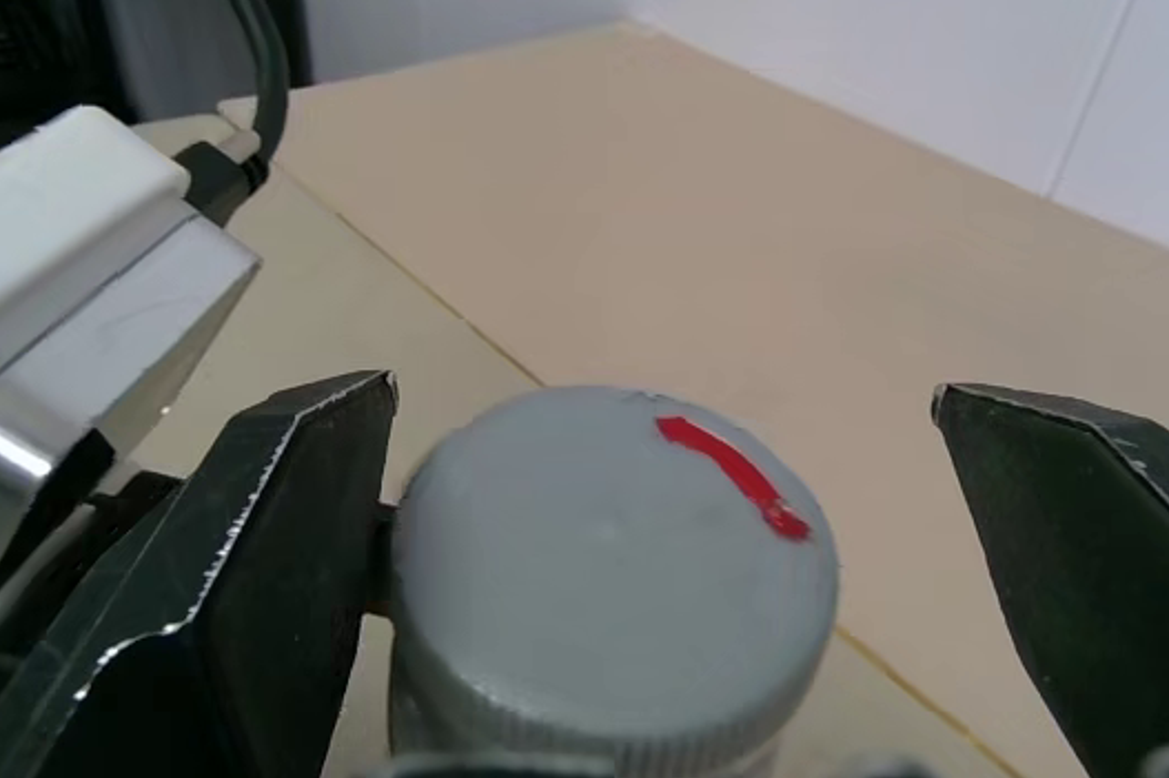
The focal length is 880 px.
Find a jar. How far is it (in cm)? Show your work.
Location: (617, 566)
Edge pixels: (396, 536), (820, 657)
Span in the image = √((820 − 396)² + (657 − 536)²) = 441 px
True span ≈ 4.1 cm
Depth = focal length × true span / span in the image = 880 × 4.1 / 441 = 8.2 cm
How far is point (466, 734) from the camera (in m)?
0.073
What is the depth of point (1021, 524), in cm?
8.4
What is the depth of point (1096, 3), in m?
0.561
